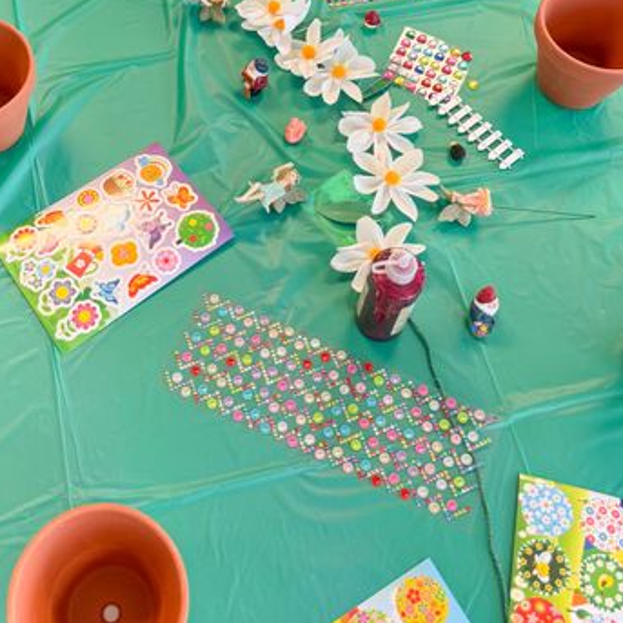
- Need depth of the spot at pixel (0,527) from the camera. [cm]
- 96.7 centimetres.
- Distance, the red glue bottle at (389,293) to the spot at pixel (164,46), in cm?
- 34.7 centimetres.
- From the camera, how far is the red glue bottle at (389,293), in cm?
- 97.6 centimetres.
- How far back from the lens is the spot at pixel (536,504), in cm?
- 97.8 centimetres.
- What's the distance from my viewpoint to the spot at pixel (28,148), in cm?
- 112.6 centimetres.
